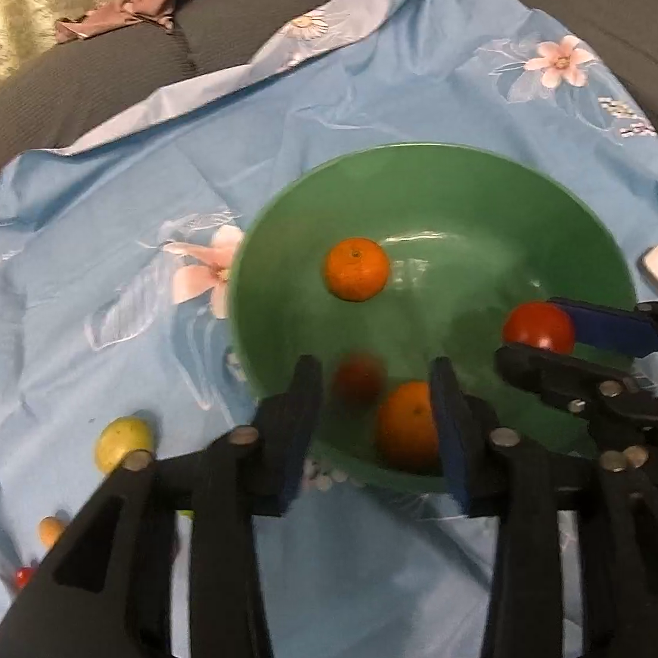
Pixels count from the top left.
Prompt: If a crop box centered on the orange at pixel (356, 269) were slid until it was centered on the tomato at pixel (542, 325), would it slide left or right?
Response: right

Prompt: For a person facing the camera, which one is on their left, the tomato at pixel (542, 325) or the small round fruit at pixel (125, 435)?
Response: the tomato

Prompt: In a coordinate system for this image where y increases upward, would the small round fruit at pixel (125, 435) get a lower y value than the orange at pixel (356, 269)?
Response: yes

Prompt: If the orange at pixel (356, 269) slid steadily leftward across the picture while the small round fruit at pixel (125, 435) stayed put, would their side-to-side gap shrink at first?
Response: yes

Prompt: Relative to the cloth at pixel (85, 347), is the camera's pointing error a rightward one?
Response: yes

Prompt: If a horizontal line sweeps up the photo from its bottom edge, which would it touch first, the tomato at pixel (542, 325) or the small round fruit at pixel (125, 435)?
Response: the small round fruit

